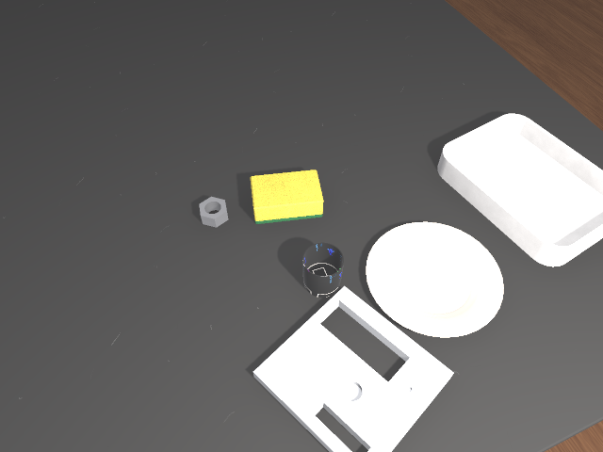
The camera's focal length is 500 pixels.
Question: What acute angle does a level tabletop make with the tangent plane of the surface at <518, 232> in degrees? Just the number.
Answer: 90

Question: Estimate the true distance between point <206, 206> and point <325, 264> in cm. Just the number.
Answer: 19.9

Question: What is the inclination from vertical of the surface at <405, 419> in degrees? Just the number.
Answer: 90

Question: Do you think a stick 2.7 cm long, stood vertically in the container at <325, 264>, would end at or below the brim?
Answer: yes

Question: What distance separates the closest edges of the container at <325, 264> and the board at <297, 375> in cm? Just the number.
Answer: 0.6

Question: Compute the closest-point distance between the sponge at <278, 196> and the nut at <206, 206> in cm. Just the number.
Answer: 3.9

